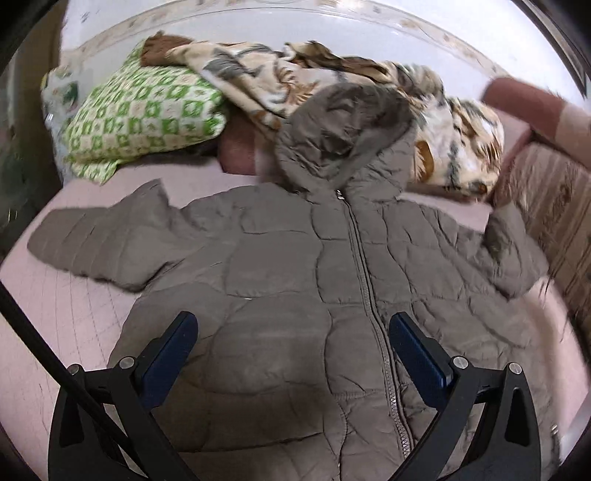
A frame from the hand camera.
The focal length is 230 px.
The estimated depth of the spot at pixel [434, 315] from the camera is twenty-two centimetres.
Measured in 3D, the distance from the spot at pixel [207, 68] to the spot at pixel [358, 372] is fifty-five centimetres.
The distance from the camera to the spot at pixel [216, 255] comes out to twenty-five centimetres.
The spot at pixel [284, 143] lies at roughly thirty-five centimetres from the camera.
